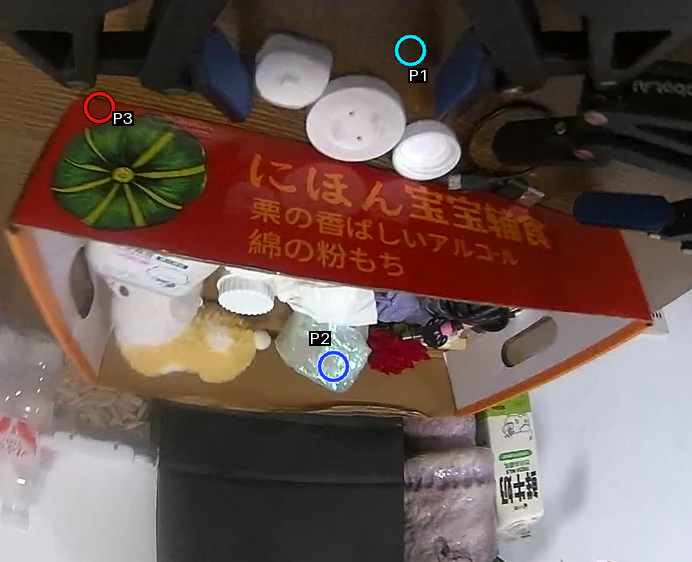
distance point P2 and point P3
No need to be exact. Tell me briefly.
The Euclidean distance from point P2 to point P3 measures 8 in.
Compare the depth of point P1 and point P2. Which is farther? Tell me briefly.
Of point P1 and point P2, the camera is farther from point P2.
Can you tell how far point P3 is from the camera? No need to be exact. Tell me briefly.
Looking through the camera, point P3 is about 6 in away.
